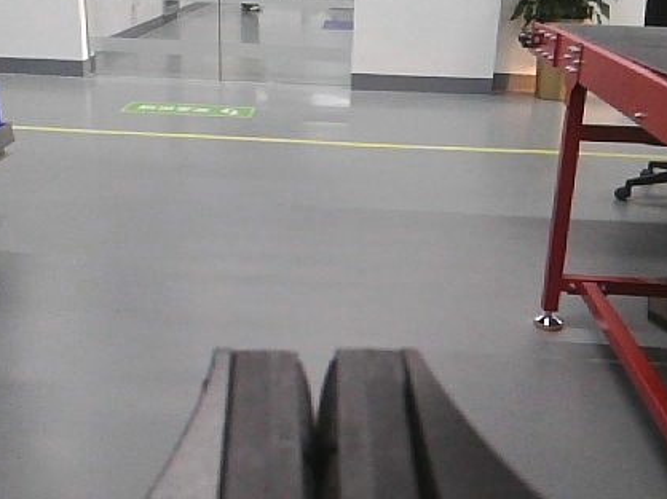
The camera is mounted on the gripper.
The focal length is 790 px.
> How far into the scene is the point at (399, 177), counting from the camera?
about 3.36 m
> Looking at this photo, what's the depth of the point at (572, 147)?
about 2.01 m
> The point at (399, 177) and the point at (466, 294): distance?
about 1.13 m
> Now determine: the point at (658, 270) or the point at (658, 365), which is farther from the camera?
the point at (658, 270)
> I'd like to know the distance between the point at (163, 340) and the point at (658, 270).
about 1.55 m
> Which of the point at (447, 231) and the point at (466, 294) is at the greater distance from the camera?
the point at (447, 231)
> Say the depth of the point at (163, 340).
about 2.01 m
